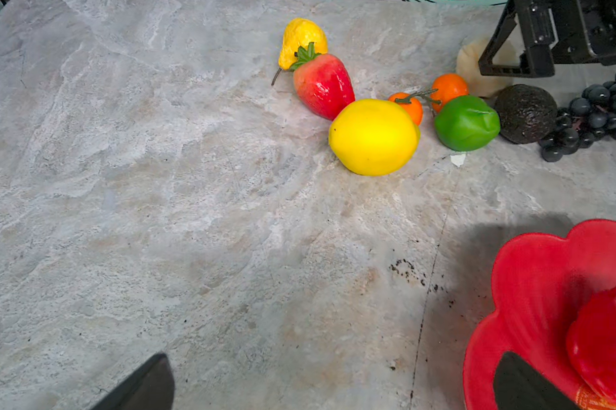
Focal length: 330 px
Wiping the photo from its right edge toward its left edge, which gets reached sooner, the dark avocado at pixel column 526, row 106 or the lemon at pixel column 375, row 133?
the dark avocado
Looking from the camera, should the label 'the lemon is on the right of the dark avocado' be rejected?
yes
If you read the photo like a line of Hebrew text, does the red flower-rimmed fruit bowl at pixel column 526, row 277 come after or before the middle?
before
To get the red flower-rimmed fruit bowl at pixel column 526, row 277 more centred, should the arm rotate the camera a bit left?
no
